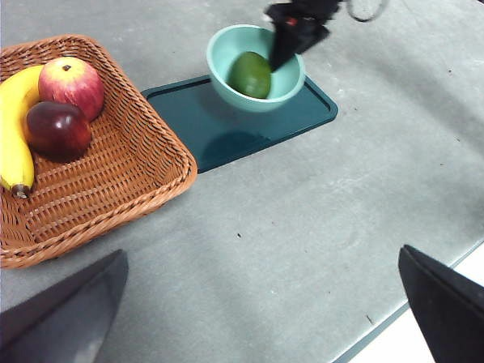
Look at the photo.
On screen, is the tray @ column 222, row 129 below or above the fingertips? above
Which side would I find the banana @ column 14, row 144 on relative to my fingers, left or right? left
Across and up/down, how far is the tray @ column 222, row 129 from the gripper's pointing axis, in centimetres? left by 5.9 cm and down by 5.5 cm
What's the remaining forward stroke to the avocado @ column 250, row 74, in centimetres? 38.4 cm
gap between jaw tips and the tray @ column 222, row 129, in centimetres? 39.6 cm
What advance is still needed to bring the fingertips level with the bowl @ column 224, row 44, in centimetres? 40.6 cm
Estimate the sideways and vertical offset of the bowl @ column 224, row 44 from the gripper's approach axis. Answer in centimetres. left by 5.4 cm and up by 5.4 cm
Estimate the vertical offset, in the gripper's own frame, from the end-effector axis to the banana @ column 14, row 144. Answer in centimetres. down by 3.8 cm
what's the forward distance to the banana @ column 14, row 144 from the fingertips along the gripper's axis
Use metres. 0.256 m
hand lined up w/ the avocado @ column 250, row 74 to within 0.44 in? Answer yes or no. no
